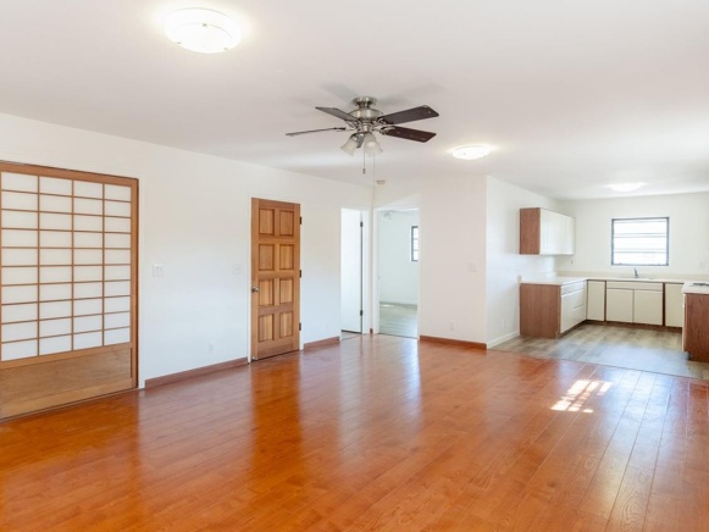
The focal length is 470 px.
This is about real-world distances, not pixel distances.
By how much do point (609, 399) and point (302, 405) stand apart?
2.83m

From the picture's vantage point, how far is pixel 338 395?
178 inches

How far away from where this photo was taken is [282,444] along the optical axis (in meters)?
3.33

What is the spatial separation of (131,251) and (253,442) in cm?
234

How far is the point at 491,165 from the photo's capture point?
6017mm

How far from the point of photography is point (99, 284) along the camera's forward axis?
4.25 meters

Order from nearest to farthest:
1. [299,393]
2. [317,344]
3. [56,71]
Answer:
[56,71] < [299,393] < [317,344]

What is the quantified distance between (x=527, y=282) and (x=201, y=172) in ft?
18.0

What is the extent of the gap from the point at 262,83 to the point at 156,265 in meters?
2.52

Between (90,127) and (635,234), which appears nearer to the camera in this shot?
(90,127)

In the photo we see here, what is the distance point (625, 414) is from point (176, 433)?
3680 millimetres

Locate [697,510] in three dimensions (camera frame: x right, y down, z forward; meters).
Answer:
(1.78, 1.28, 2.72)

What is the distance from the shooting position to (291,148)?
4805 mm

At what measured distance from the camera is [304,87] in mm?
3028

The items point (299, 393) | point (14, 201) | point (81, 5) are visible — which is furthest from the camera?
point (299, 393)

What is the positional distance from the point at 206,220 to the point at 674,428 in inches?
182

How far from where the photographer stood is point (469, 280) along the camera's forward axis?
693 centimetres

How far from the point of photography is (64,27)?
2.14 metres

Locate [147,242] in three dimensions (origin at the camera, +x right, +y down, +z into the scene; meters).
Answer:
(-2.11, -0.24, 4.55)

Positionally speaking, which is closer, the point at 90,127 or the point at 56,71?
the point at 56,71

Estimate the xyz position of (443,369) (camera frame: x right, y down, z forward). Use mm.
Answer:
(1003, 1195, 5656)

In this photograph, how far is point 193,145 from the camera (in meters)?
4.65

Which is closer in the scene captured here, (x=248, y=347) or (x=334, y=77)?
(x=334, y=77)
